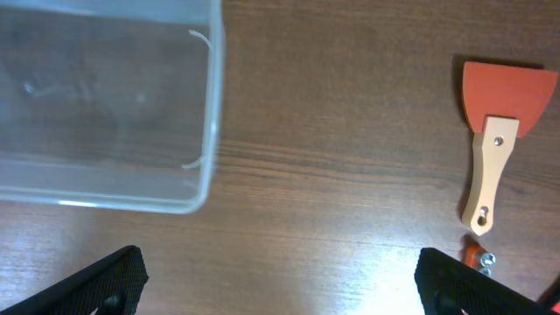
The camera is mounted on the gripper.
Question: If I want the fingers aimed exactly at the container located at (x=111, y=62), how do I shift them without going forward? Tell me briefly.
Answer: Translate 182 mm to the left and 37 mm up.

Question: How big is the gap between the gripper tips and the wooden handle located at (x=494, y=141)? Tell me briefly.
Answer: Roughly 316 mm.

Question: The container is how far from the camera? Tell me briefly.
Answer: Roughly 306 mm from the viewpoint.

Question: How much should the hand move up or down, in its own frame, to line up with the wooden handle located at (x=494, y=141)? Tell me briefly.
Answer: It's 39 mm down in the gripper's frame.

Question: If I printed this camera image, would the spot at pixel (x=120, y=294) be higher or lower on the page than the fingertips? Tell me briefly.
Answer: In the camera image, the spot at pixel (x=120, y=294) appears lower than the fingertips.

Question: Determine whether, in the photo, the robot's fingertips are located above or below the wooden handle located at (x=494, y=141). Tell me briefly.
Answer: The robot's fingertips appear below the wooden handle located at (x=494, y=141) in the photo.

